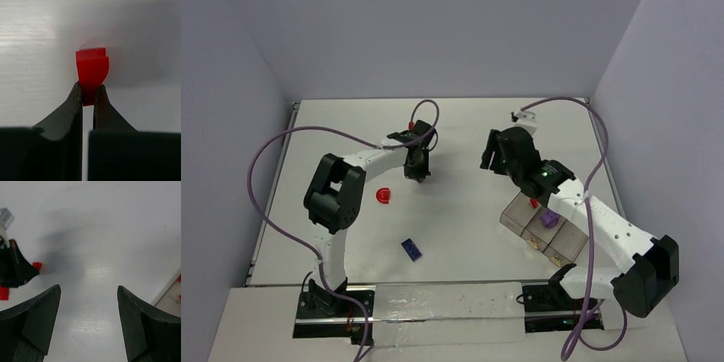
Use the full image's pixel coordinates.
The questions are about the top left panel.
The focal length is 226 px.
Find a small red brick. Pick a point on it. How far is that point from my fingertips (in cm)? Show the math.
Where the fingertips would meet: at (91, 87), depth ≈ 14.9 cm
Small red brick: at (92, 72), depth ≈ 13.5 cm
Forward = object depth − fingertip depth = 13.5 − 14.9 = -1.4 cm
Right of the fingertips ≈ 0.1 cm
Down from the fingertips ≈ -1.1 cm
Distance = √(forward² + right² + down²) = √((-1.4)² + 0.1² + (-1.1)²) = 1.8 cm
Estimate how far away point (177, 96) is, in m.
0.164
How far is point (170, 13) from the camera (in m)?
0.135
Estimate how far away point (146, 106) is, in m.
0.167
